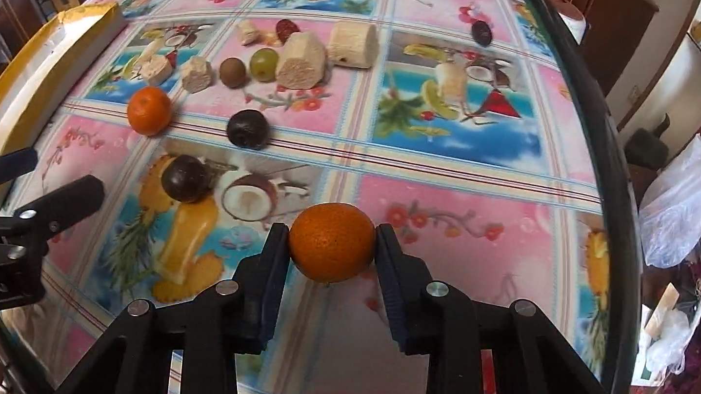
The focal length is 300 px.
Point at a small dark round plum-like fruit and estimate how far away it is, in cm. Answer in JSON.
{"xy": [248, 128], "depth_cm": 17.0}
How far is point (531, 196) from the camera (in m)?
0.15
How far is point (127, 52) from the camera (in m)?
0.27
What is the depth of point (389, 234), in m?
0.11
